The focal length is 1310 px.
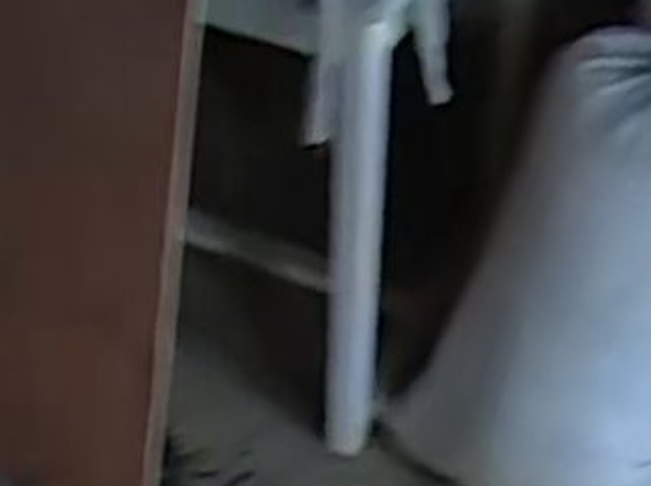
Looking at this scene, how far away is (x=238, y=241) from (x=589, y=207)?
0.790 m

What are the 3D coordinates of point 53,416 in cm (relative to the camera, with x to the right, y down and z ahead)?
(-38.0, 24.2, 181.4)

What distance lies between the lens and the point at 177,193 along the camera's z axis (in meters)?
1.802

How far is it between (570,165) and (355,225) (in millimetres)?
275

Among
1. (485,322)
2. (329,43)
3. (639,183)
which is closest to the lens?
(329,43)

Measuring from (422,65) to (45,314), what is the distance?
62.9 cm

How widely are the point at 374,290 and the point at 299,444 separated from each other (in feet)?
1.050

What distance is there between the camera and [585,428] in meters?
1.698

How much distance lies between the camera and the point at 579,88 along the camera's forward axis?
1.600 metres

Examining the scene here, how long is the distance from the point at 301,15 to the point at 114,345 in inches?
22.16

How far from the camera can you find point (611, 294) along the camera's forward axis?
1.622m

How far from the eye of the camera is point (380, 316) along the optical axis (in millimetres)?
1775

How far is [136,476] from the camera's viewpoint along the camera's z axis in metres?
1.876

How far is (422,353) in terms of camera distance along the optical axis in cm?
186.8

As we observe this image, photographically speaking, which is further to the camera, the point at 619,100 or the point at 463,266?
the point at 463,266

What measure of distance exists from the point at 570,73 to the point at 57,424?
840 mm

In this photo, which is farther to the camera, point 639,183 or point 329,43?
point 639,183

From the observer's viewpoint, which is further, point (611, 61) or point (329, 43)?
point (611, 61)

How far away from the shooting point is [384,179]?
1.609m

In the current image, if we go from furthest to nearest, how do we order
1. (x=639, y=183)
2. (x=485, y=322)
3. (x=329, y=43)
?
(x=485, y=322) > (x=639, y=183) > (x=329, y=43)

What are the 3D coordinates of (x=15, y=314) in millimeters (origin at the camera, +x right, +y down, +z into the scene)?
(-421, 98, 1767)

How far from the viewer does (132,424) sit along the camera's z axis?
1.872 metres

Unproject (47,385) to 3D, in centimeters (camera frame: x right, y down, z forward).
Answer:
(-38.7, 19.9, 181.3)
